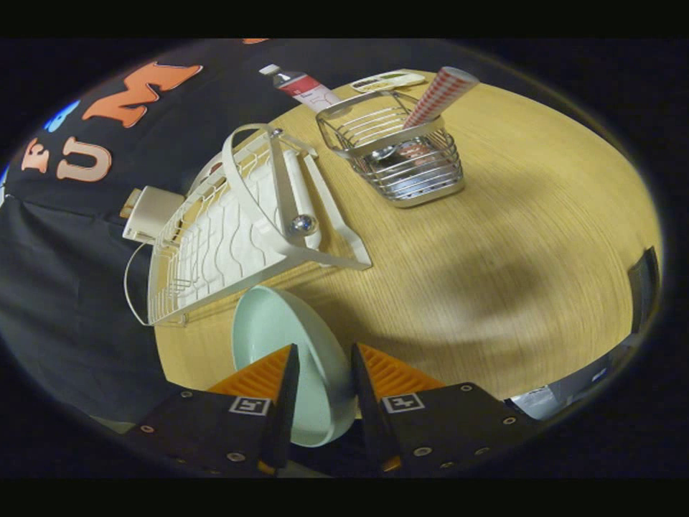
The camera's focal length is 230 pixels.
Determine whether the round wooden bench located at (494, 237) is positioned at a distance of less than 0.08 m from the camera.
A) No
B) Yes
A
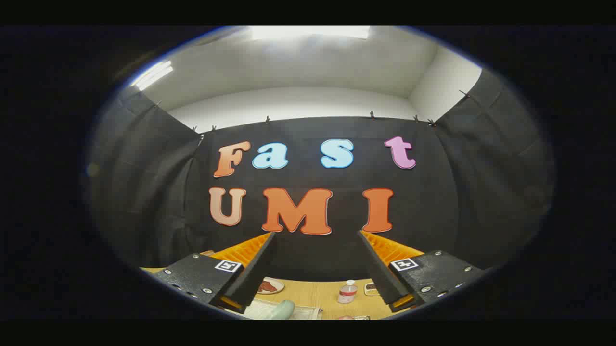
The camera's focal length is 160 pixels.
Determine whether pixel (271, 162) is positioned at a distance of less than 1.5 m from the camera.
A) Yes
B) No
A
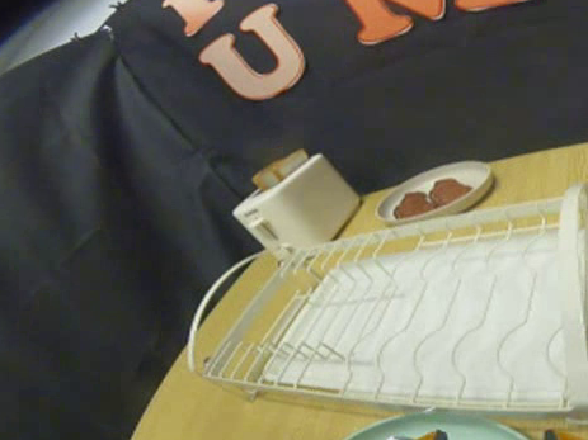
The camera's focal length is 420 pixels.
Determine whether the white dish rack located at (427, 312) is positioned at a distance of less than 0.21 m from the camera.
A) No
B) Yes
A
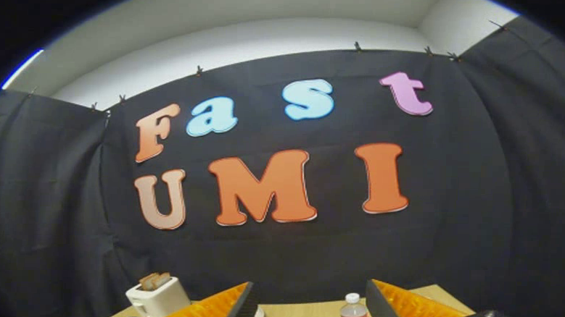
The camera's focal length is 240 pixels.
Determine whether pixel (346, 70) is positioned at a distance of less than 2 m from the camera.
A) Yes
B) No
A
